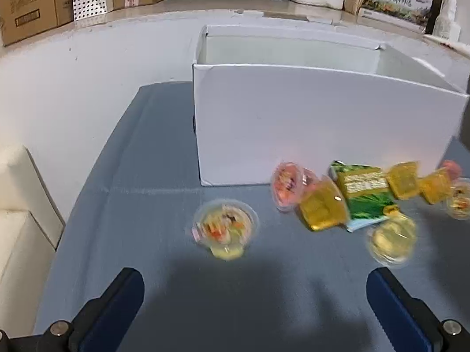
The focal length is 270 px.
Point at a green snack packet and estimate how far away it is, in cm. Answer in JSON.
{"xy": [363, 185], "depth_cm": 24.2}
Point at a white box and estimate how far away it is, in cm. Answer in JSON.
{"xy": [311, 98], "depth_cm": 20.7}
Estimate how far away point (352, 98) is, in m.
0.21
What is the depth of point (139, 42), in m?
0.43
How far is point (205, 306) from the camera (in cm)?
17.3
